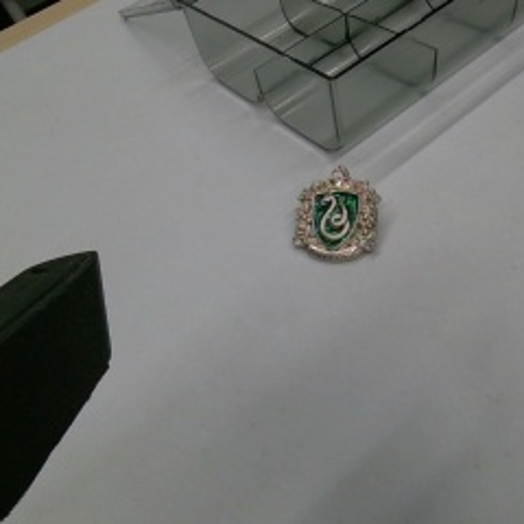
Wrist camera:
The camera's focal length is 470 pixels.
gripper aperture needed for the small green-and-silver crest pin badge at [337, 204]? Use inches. 1.3 in
